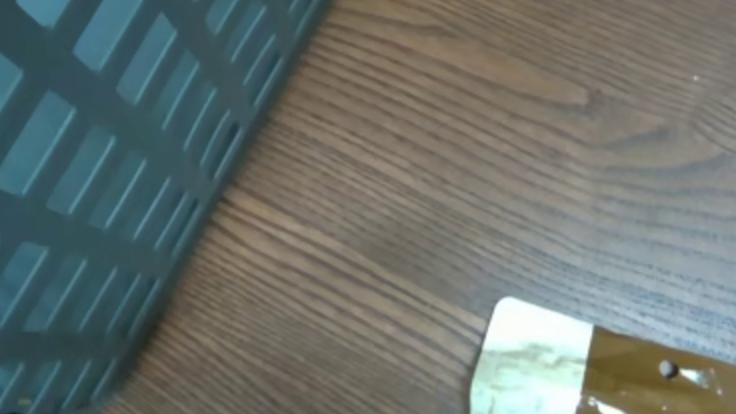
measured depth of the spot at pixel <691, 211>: 0.295 m.
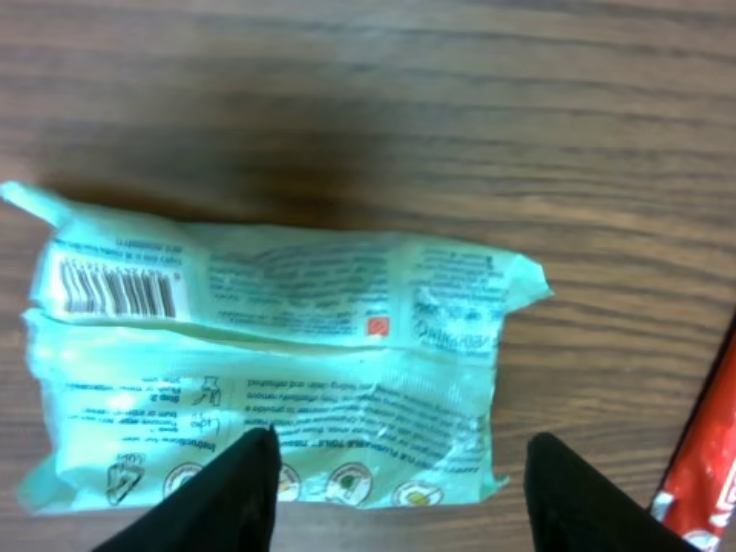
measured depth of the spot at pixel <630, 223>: 0.143 m.
